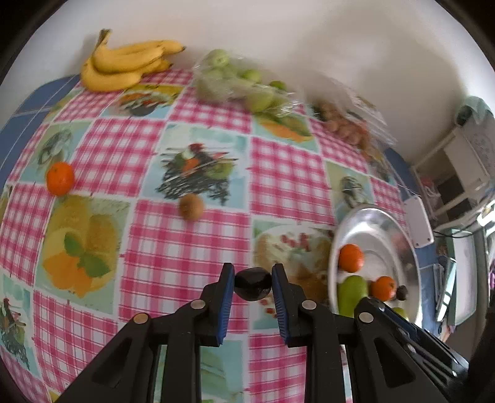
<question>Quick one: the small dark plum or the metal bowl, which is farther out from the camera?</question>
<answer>metal bowl</answer>
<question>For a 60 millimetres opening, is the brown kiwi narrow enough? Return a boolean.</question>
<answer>True</answer>
